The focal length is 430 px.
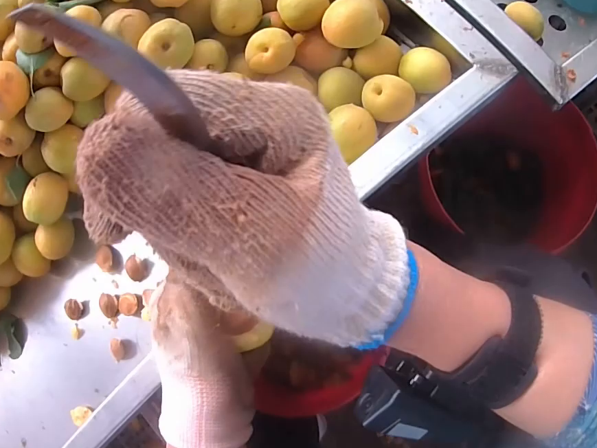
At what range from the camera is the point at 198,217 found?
0.10 metres

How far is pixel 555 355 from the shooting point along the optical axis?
0.543 feet

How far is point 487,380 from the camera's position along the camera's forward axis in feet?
0.55

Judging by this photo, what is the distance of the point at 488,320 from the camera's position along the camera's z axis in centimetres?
16.5

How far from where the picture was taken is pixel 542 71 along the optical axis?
10.85 inches

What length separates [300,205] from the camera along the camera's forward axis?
114mm

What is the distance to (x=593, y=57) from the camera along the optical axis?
272mm

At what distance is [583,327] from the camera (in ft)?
0.58
